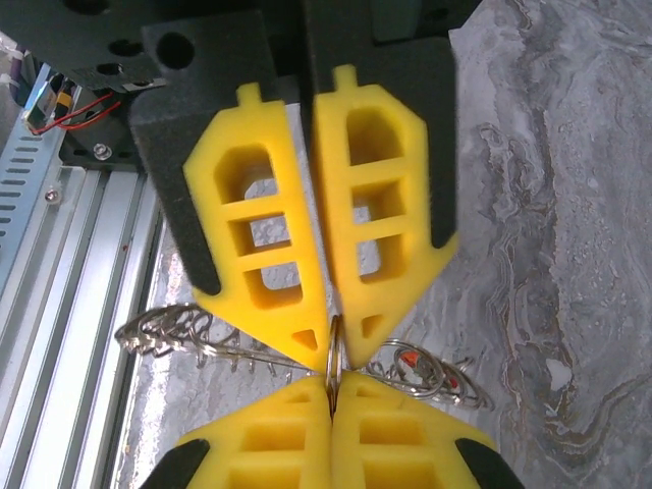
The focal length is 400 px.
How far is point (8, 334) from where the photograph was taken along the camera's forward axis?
10.41 inches

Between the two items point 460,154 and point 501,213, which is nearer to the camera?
point 501,213

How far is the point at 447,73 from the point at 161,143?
5.2cm

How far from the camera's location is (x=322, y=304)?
8.3cm

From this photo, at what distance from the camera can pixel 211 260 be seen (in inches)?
3.01

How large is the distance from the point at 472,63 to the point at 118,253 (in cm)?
37.7

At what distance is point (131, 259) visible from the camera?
0.29m

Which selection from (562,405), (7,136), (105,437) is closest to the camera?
(105,437)

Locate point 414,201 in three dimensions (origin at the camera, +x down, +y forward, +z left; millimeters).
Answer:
(-9, 79, -17)

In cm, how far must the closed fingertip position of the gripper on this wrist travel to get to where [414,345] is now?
19.4

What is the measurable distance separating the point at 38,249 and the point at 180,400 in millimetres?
157

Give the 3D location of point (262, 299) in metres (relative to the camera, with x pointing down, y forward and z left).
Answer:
(0.011, 0.084, 0.014)

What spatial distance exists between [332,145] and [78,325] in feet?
0.90

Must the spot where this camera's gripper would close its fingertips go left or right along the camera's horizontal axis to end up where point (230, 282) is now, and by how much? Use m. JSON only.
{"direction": "left", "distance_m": 0.020}

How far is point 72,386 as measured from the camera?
0.836 ft

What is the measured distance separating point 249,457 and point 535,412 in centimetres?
27.1

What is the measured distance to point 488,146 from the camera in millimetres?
362

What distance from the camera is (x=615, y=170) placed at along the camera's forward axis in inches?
14.23

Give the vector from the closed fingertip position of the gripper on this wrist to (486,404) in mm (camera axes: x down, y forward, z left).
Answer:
(72, 172, -106)

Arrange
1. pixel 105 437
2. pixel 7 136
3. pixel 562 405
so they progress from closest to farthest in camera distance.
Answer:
pixel 105 437, pixel 562 405, pixel 7 136

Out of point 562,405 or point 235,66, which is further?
point 562,405

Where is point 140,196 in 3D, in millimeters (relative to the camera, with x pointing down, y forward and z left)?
(-39, 317, 150)

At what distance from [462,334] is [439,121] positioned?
243 mm

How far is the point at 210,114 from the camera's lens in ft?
0.22

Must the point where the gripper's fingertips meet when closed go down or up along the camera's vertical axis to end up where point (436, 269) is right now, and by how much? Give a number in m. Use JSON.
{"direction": "up", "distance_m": 0.030}

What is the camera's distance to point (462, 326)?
0.951 feet
